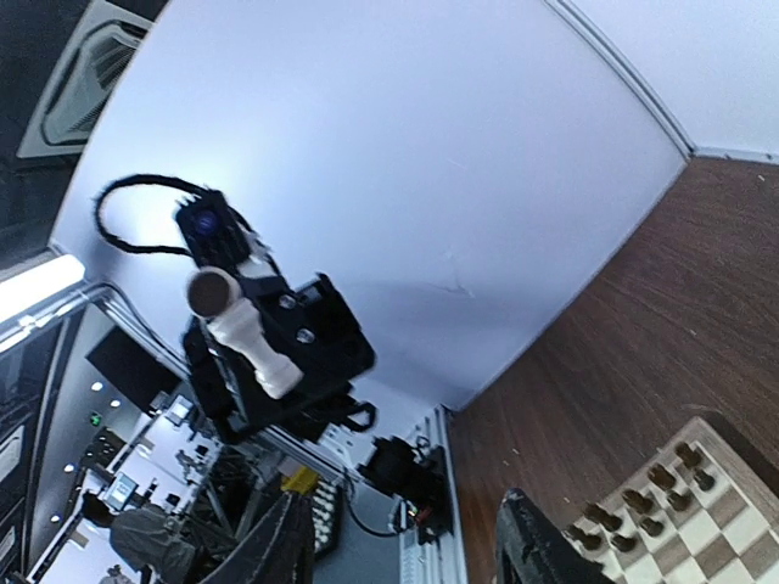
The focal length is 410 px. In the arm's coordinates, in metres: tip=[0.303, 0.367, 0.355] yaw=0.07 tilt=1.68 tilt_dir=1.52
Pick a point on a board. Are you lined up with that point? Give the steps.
Board: pixel (712, 550)
Where the gripper would land if lowered vertically: below the picture
Offset right in the picture ≈ 0.034 m
Offset up in the picture ≈ 0.083 m
Picture right, in the arm's axes = (cos(yaw), sin(yaw)) = (cos(0.07), sin(0.07)) = (0.998, 0.070)
Picture up, in the arm's axes = (-sin(yaw), cos(yaw)) = (-0.070, 0.998)
Move = offset right × picture right + offset up × picture up = 0.034 × (0.998, 0.070) + 0.083 × (-0.070, 0.998) = (0.028, 0.085) m
Goal = tip + move = (0.303, 0.367) + (0.028, 0.085) = (0.331, 0.452) m
Distance to move = √(0.028² + 0.085²) = 0.089 m
Lined up (within 0.02 m)? 0.089 ≥ 0.02, so no
